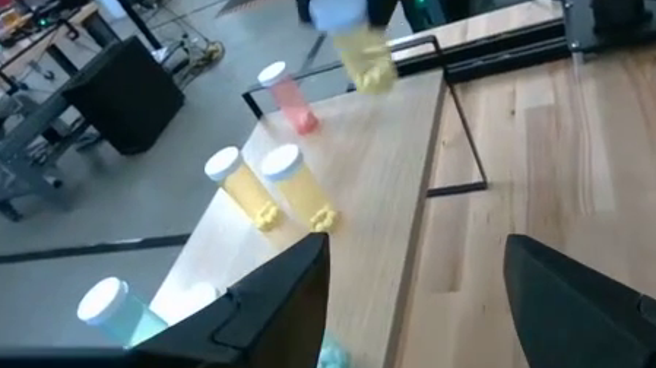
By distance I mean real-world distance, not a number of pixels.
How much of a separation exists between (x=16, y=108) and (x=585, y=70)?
3.591m

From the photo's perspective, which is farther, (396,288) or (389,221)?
(389,221)

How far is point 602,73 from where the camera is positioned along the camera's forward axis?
508mm

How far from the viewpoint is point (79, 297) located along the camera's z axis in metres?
2.329

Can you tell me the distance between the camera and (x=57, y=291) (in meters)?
2.457

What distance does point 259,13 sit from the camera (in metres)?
4.306

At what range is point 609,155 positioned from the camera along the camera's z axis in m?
0.425

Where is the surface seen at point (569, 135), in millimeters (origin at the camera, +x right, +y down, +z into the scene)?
(253, -51, 470)

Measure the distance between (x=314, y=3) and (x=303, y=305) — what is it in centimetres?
13.3

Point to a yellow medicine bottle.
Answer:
[368, 59]

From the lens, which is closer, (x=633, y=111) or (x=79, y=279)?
(x=633, y=111)

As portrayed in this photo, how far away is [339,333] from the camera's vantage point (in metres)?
0.257

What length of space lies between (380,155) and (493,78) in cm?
33.2

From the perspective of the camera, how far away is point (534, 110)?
0.523 metres

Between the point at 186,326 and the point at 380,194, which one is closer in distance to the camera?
the point at 186,326

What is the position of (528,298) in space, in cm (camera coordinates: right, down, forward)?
(3.9, 2.3, 9.0)

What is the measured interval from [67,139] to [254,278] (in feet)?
12.252

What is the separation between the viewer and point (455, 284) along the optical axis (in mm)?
414
